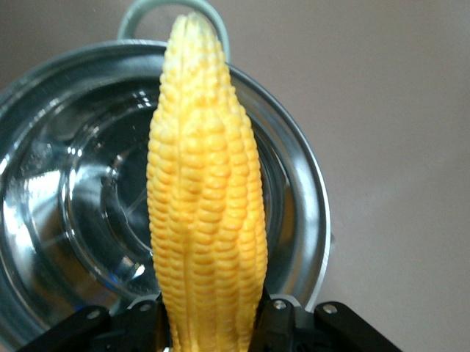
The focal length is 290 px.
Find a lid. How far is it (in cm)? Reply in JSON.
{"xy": [76, 183], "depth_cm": 21.7}
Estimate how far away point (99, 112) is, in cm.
19.0
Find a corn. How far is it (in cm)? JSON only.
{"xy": [204, 193], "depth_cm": 9.2}
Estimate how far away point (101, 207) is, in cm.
24.5
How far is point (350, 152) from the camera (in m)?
0.314
